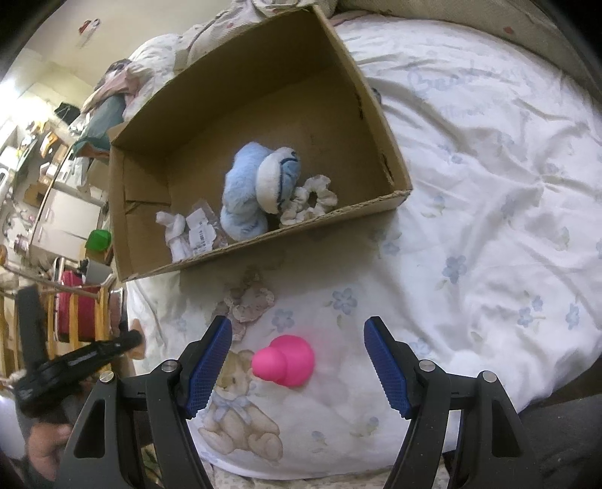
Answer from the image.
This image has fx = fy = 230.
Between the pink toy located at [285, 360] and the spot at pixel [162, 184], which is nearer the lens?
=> The pink toy located at [285, 360]
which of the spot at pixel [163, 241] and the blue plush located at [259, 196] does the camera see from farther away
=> The spot at pixel [163, 241]
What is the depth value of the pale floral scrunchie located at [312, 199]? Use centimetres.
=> 21.1 centimetres
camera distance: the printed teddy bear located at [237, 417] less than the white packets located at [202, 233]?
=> Yes
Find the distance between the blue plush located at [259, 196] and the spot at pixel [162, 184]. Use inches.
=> 8.3 inches
